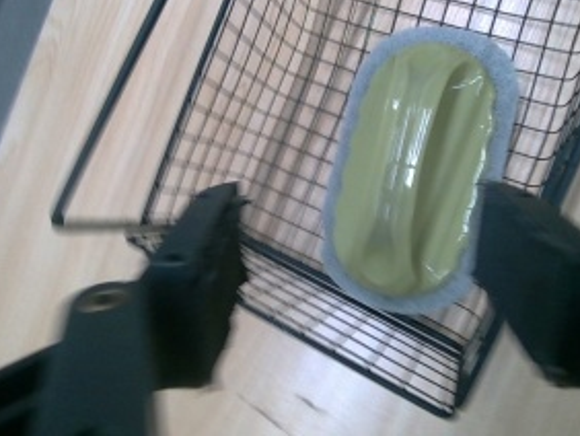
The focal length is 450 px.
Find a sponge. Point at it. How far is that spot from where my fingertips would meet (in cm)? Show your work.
Where the fingertips would meet: pixel (350, 219), depth ≈ 11.4 cm
Sponge: pixel (428, 116), depth ≈ 18.5 cm
Ahead = object depth − fingertip depth = 18.5 − 11.4 = 7.1 cm
Right of the fingertips ≈ 3.8 cm
Down from the fingertips ≈ -3.8 cm
Distance = √(ahead² + right² + down²) = √(7.1² + 3.8² + (-3.8)²) = 8.9 cm
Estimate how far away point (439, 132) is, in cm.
18.8
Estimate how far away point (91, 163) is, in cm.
31.3
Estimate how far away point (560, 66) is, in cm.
21.0
